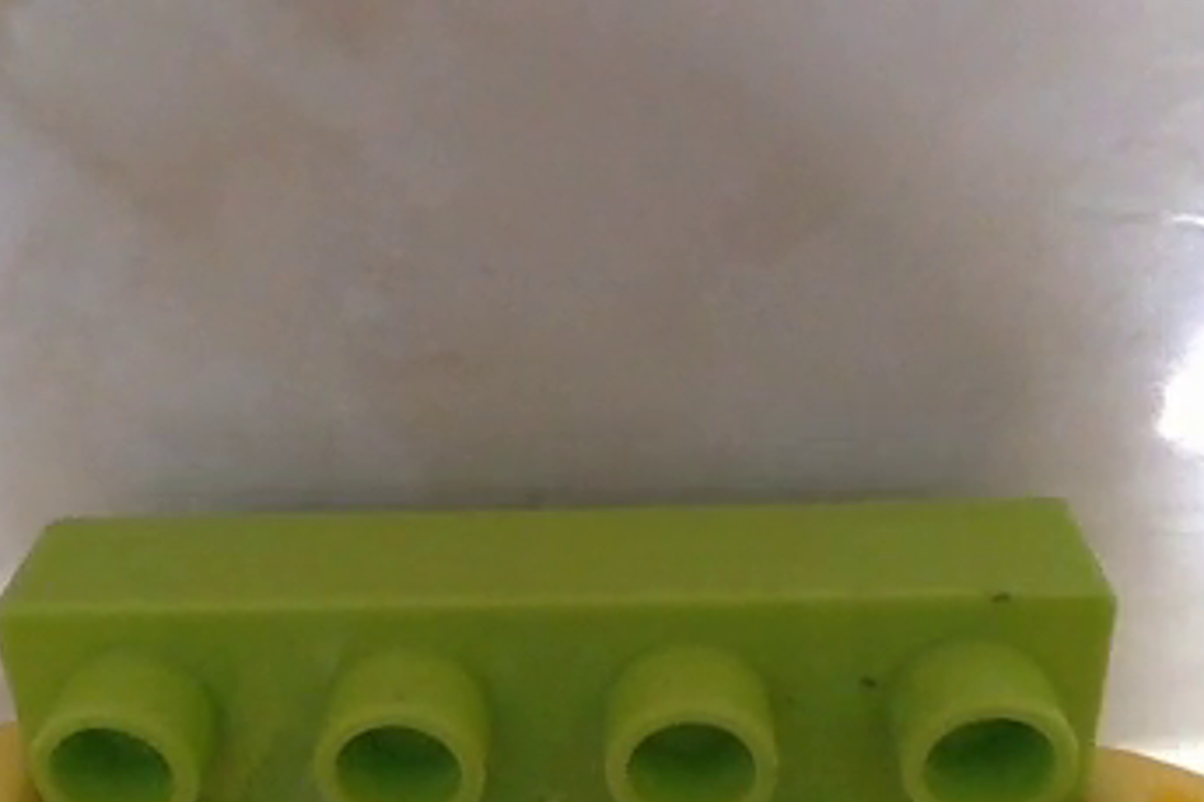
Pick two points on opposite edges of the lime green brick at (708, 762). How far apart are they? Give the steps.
Real span ≈ 6.0 cm
Edges: (34, 767), (1087, 760)
Apparent span = √((1087 − 34)² + (767 − 760)²) = 1053 px
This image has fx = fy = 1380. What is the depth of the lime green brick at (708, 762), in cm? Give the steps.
Depth = focal length × real span / apparent span = 1380 × 6.0 / 1053 = 7.9 cm
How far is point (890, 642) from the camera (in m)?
0.08
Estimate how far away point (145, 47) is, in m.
0.08
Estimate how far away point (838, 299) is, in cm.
8.7
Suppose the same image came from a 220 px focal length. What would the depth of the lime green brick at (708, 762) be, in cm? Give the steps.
Depth = focal length × real span / apparent span = 220 × 6.0 / 1053 = 1.3 cm
